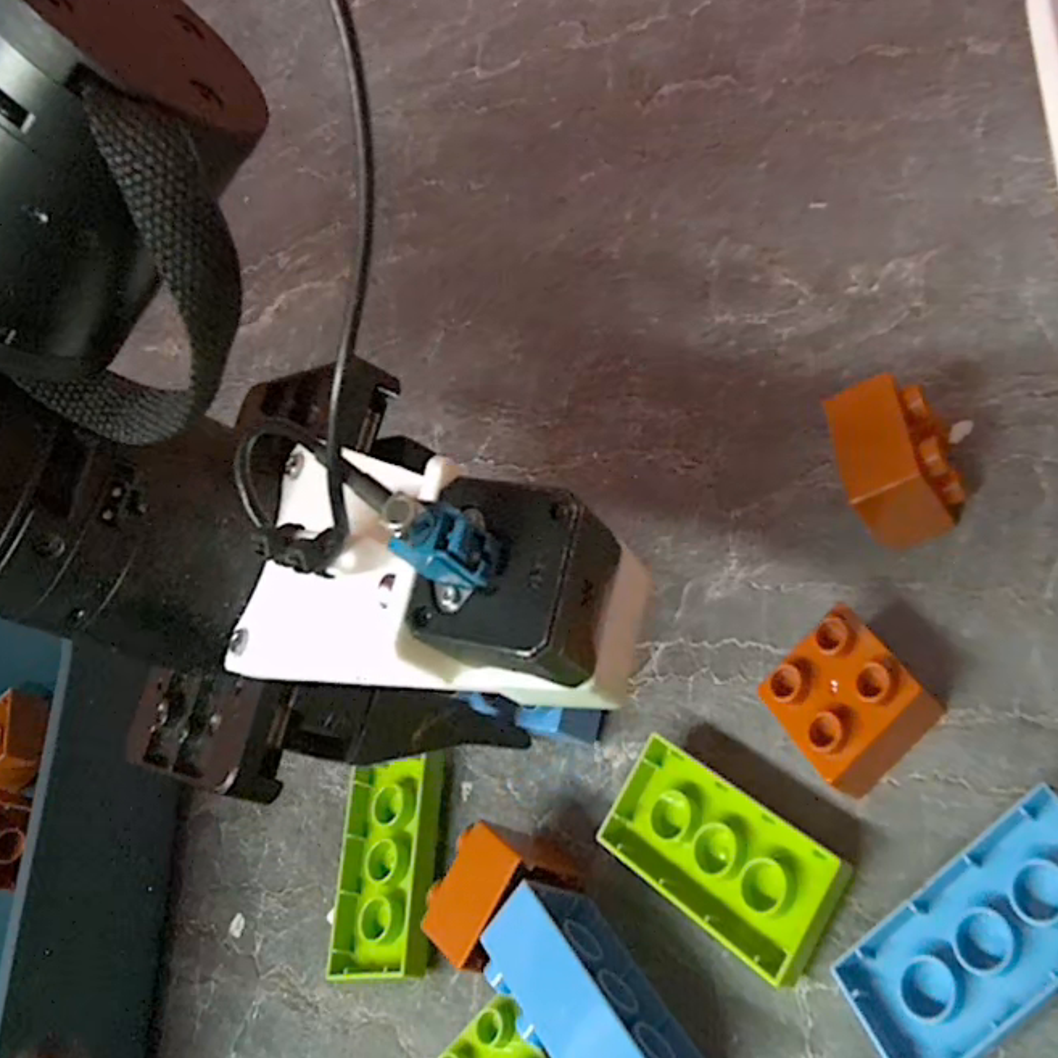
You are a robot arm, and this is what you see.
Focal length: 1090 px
Q1. Compute the norm of the vector from the orange brick at column 491, row 855 to the blue brick at column 1018, row 915. I need it in centimeters.
A1. Close to 13.3 cm.

Q2. the long lime brick at column 728, row 862, width
I need it in centimeters.
A2. I'd put it at 3.2 cm.

Q3. Estimate, in the real 3D scene, the distance from the orange-brown lego at column 846, row 701 to the long lime brick at column 728, row 862. I need it in centimeters.
A3. Somewhere around 4.9 cm.

Q4. For the orange brick at column 491, row 855 and the blue brick at column 1018, row 915, whose distance to the camera is larger?
A4. The orange brick is the farther one.

Q5. How far is the long lime brick at column 728, row 862 from me, looking through this camera, in centimeters?
A5. It's about 27.4 cm away.

